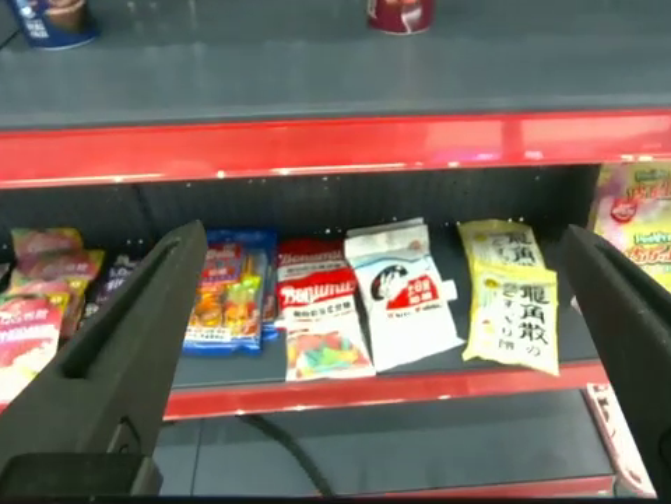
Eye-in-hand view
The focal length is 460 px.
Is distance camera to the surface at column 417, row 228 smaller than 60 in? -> Yes.
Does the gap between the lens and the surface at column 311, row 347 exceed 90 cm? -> No.
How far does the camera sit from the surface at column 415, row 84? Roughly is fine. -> 37 cm.
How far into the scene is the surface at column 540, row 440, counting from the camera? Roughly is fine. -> 95 cm.
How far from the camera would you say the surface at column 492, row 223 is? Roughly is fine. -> 82 cm.
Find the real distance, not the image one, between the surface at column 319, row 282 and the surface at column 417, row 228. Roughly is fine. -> 18 cm.
